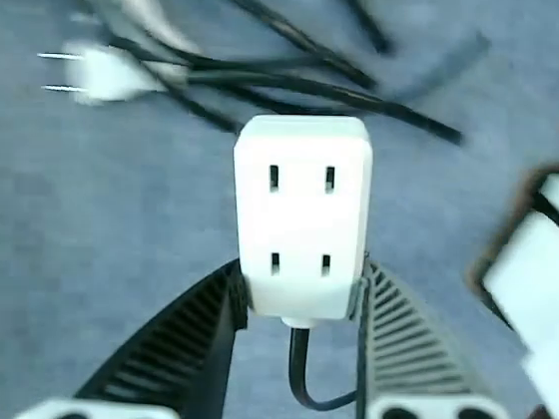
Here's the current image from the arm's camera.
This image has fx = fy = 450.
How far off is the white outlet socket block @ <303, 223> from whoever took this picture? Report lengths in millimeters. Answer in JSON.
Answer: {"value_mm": 115}
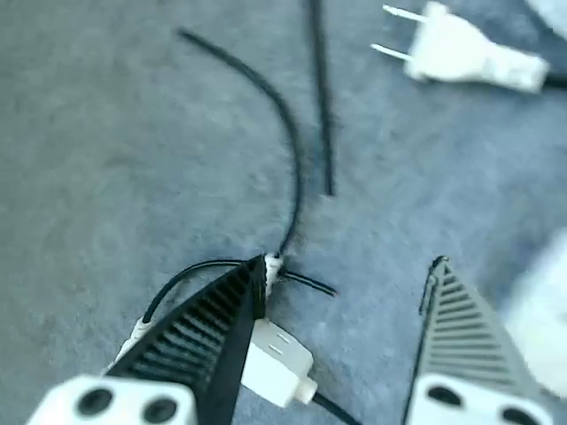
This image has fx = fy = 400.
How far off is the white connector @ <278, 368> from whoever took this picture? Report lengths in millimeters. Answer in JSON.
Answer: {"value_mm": 183}
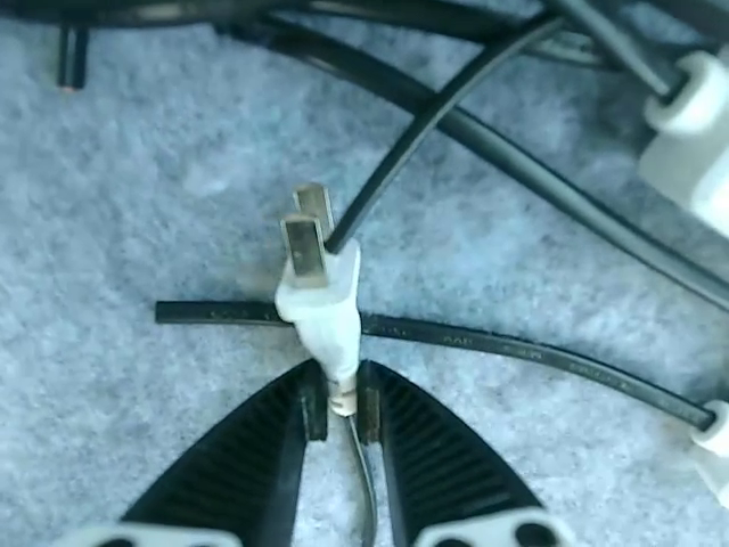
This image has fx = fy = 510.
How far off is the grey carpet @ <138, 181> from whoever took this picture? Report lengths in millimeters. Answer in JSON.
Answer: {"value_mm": 115}
